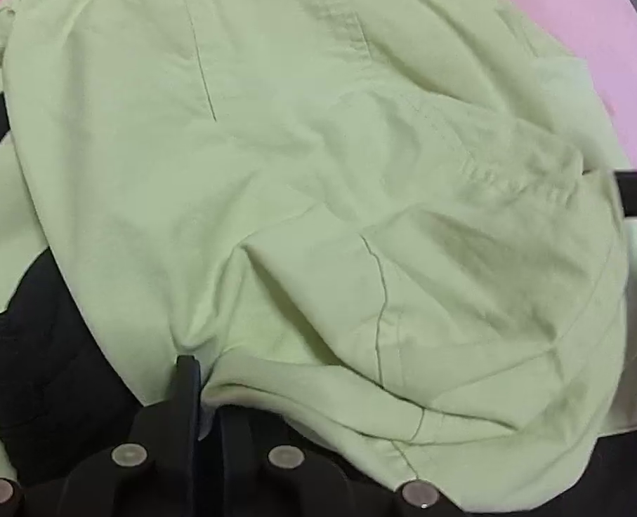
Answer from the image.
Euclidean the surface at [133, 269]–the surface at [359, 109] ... 14.4 cm
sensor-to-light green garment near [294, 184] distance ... 19.3 cm
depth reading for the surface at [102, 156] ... 15.3 cm
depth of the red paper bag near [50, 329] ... Not in the image
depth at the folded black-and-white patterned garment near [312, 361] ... Not found
